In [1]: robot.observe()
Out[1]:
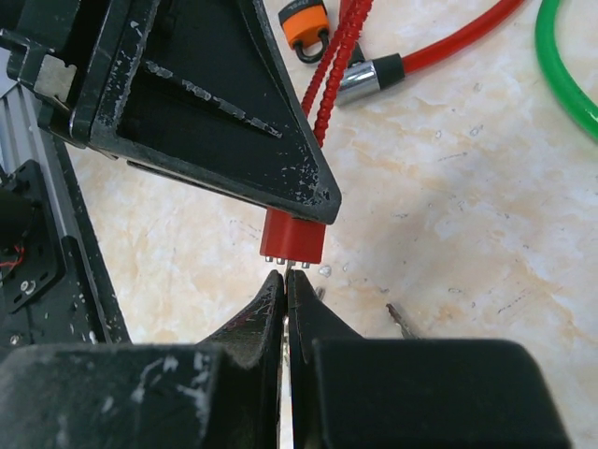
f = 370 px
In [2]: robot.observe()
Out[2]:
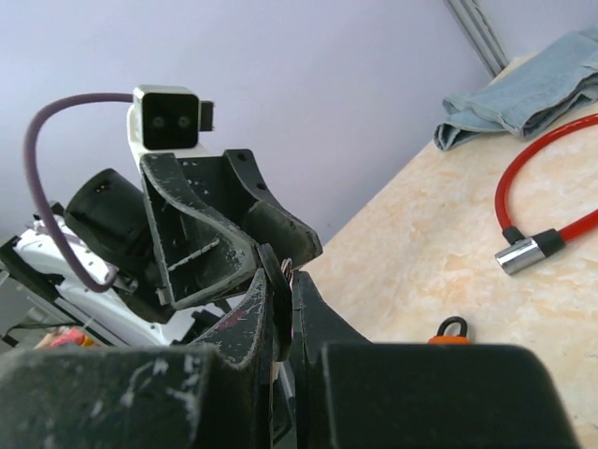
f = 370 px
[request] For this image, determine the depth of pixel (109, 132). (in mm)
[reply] Roughly 672 millimeters
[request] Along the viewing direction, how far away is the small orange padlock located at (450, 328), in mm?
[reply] Roughly 389 millimeters
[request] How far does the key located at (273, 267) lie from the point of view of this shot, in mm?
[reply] Roughly 152 millimeters
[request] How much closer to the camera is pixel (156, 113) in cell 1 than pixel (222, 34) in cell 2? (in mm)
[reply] 579 millimeters
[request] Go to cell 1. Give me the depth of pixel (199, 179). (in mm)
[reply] Roughly 108 millimeters
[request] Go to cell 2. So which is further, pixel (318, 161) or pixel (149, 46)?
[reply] Pixel (318, 161)
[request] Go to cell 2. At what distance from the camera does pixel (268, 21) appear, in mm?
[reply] Roughly 695 millimeters
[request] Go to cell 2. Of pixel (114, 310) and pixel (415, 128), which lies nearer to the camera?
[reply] Pixel (114, 310)
